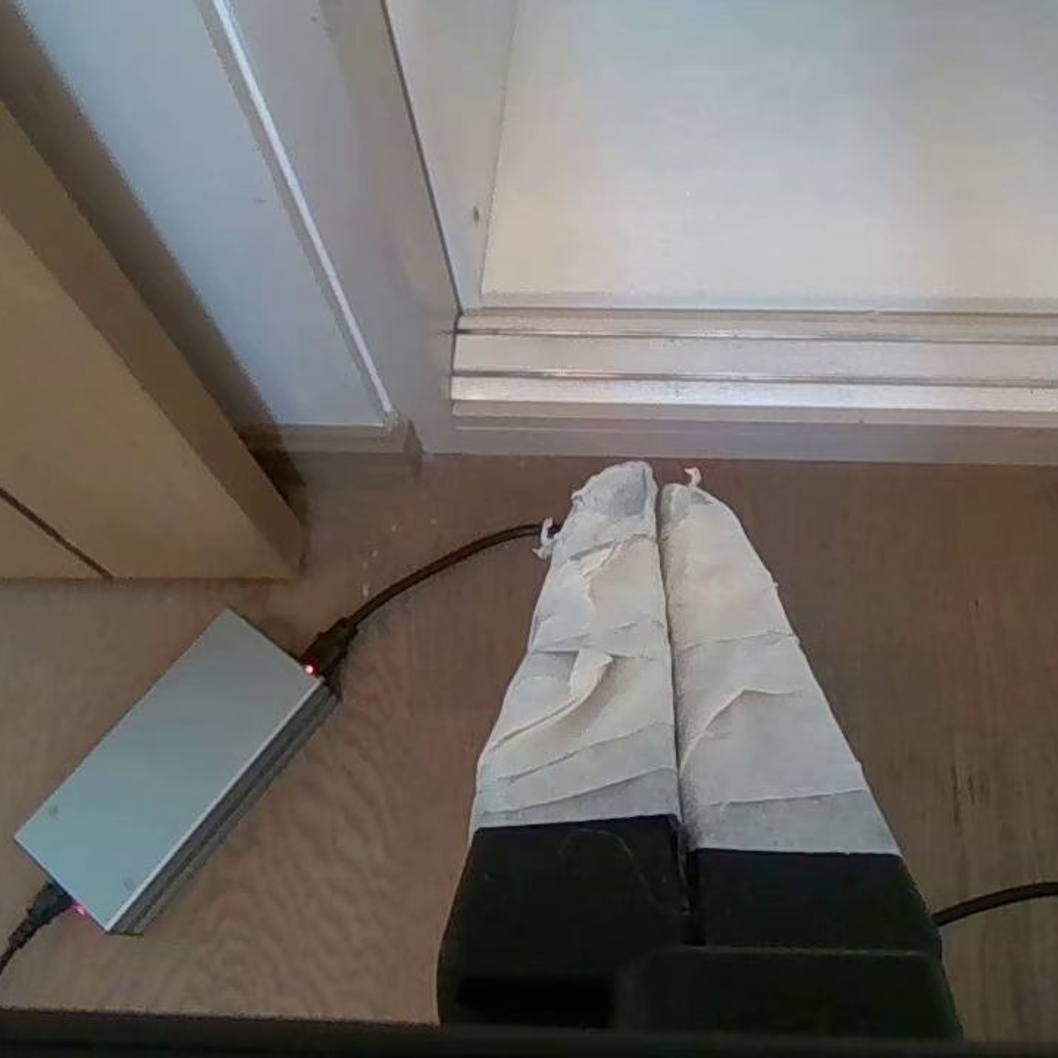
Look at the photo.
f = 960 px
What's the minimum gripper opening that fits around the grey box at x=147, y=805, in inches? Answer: 4.4 inches, roughly.
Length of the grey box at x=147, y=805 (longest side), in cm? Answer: Best guess, 21.1 centimeters.
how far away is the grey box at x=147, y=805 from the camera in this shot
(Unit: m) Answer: That's 0.660 meters.
